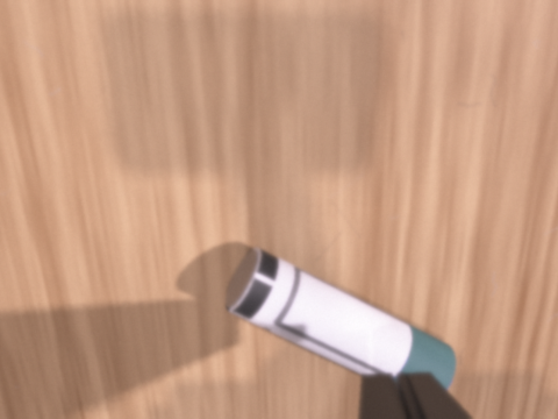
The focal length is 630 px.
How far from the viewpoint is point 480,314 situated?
144 millimetres

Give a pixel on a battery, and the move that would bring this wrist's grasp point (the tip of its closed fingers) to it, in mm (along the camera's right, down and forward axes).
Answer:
(333, 320), offset (-9, -10, 16)

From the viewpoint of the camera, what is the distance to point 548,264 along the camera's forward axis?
13.9 centimetres

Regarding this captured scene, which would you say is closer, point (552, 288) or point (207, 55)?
point (207, 55)

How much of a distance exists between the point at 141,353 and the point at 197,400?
0.019 metres

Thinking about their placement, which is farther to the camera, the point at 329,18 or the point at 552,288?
the point at 552,288

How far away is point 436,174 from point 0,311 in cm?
9.8

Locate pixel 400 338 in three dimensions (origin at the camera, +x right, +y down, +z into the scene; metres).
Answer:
(0.025, 0.027, 0.132)

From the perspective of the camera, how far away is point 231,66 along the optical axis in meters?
0.116

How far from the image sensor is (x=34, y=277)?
0.134m

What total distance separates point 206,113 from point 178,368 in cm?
6.3

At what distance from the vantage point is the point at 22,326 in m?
0.139

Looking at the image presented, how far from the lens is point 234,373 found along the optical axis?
0.148 meters

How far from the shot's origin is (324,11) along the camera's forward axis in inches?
4.42

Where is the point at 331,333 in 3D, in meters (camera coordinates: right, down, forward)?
(0.011, 0.025, 0.127)

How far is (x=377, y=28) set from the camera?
114mm

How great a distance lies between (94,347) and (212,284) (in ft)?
0.106

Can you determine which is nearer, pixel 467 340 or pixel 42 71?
pixel 42 71
